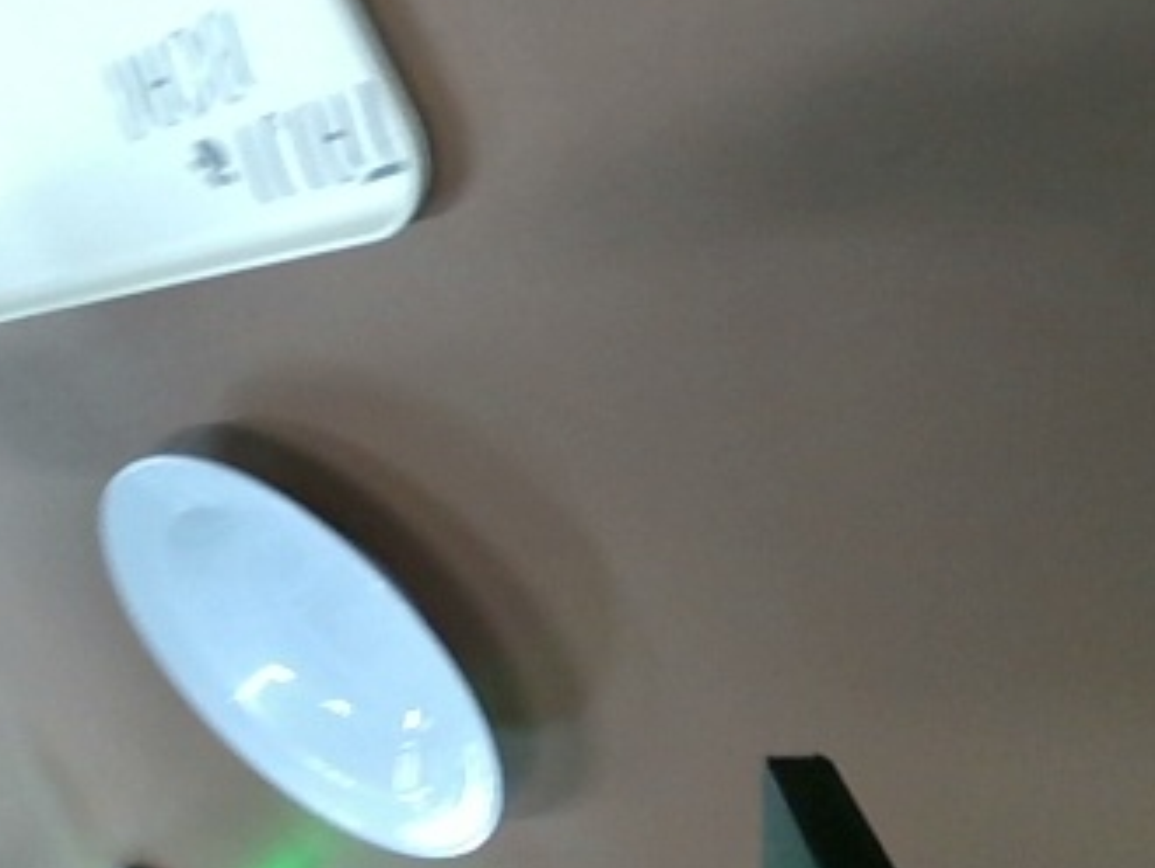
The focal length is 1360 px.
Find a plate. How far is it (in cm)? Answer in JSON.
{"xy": [264, 614], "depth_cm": 62.5}
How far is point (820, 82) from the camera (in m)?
0.322
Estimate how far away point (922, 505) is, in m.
0.372
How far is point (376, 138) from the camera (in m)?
0.422
